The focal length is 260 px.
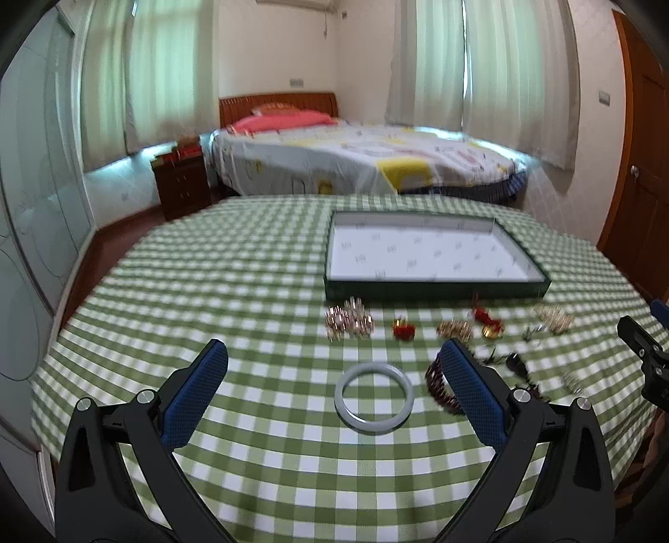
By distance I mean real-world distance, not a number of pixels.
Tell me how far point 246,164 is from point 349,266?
4.250ft

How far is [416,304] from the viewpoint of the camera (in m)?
0.306

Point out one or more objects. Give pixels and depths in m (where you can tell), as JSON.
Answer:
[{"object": "dark bead bracelet", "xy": [439, 382]}, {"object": "pale bangle", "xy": [374, 392]}, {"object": "green tray", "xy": [437, 289], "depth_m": 0.294}, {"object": "table", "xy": [259, 267], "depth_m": 0.372}]

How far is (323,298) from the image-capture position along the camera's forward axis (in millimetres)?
318

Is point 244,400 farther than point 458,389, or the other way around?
point 244,400

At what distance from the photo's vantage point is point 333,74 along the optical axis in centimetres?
243.1

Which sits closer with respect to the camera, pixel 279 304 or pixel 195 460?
pixel 195 460

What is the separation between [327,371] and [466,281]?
193mm

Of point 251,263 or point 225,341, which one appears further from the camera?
point 251,263

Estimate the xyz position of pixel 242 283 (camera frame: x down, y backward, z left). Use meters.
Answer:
(0.019, -0.341, 0.127)

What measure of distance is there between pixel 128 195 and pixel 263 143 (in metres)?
1.653

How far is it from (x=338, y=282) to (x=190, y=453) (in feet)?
0.775

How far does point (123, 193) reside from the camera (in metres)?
1.706

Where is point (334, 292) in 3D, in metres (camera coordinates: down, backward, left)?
(0.027, -0.303, 0.000)

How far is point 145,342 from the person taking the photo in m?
0.243

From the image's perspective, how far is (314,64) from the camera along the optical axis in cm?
224.8

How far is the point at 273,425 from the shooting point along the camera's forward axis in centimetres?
18.2

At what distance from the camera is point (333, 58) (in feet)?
7.558
